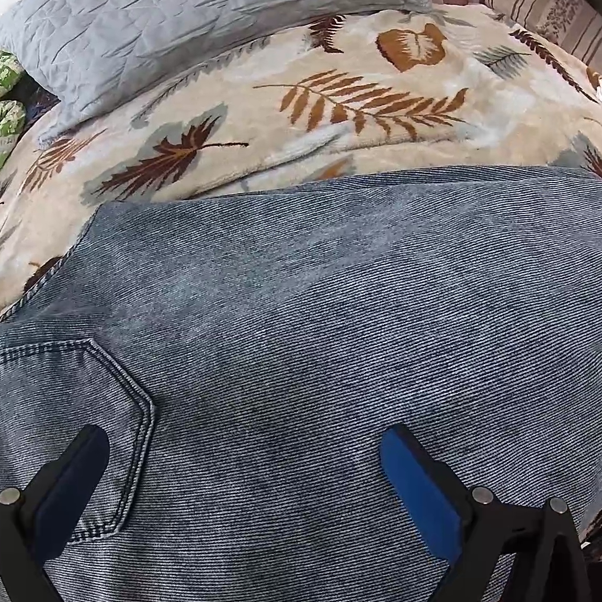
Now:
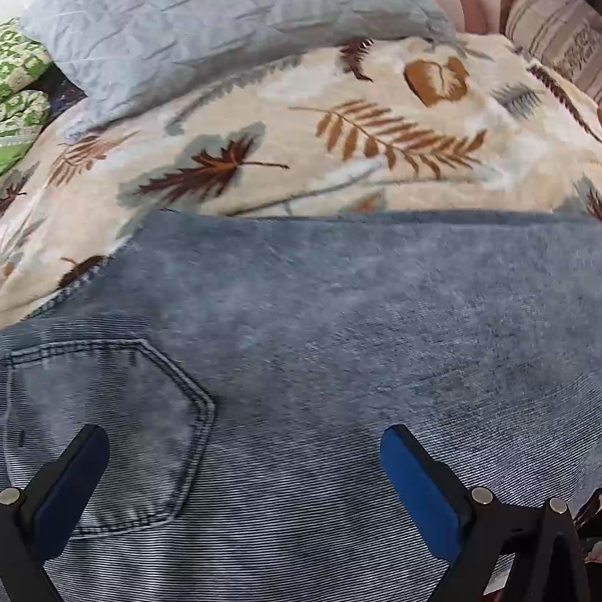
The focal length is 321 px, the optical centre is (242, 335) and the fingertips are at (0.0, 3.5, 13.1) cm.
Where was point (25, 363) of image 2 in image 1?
out of view
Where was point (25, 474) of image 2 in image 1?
out of view
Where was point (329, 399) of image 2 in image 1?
[281, 397]
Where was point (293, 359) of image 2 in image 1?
[239, 350]
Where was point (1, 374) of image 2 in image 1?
out of view
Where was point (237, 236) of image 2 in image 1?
[184, 218]
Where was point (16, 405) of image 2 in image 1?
out of view
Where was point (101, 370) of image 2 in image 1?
[50, 373]
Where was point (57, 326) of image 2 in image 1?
[11, 331]
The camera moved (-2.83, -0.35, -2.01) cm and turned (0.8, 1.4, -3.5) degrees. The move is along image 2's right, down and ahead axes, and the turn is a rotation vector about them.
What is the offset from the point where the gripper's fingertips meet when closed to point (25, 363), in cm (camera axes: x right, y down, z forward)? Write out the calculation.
Same point in image 1: out of view, so can't triangulate
Depth ~ 16.8 cm
Right of the camera ~ -13.6 cm
Down from the camera ~ 1.8 cm
Offset = (right, down, depth) - fingertips = (-13.6, 1.8, 16.8) - (0.0, 3.5, 13.1) = (-13.6, -1.7, 3.7) cm
If I closed now, would that point be between the fingertips? no
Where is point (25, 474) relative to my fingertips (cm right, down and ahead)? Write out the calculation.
Same point in image 1: out of view, so can't triangulate
Depth ~ 13.7 cm
Right of the camera ~ -12.2 cm
Down from the camera ~ 7.8 cm
Offset = (right, down, depth) - fingertips = (-12.2, 7.8, 13.7) - (0.0, 3.5, 13.1) = (-12.2, 4.3, 0.6) cm
If I closed now, would that point be between the fingertips? no
